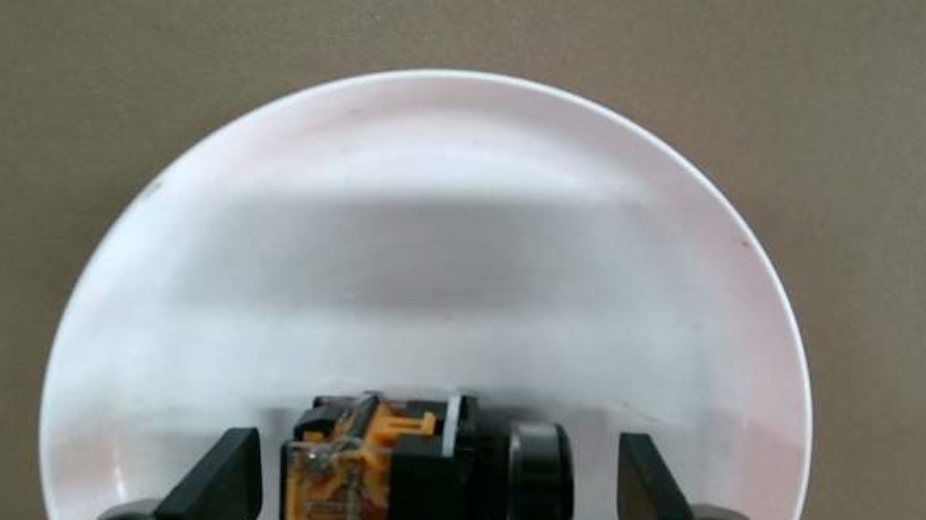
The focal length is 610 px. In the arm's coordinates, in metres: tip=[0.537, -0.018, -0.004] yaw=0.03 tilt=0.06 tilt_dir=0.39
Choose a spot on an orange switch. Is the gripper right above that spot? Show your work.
Orange switch: at (426, 482)
Where the gripper would land: (444, 448)
Error right in the picture ≈ -0.004 m
Error up in the picture ≈ 0.005 m, after correcting for the viewing angle (in raw pixels, the point is below the landing spot)
Picture right, in the arm's axes = (cos(yaw), sin(yaw)) = (cos(0.03), sin(0.03)) = (1.000, 0.030)
Picture up, in the arm's axes = (-sin(yaw), cos(yaw)) = (-0.030, 1.000)
Move = error right · picture right + error up · picture up = -0.004 · (1.000, 0.030) + 0.005 · (-0.030, 1.000) = (-0.004, 0.005) m
New position = tip + move = (0.537, -0.018) + (-0.004, 0.005) = (0.533, -0.013) m
Length of the move = √((-0.004)² + 0.005²) = 0.006 m
Lined up (within 0.02 m)? 0.006 < 0.02, so yes
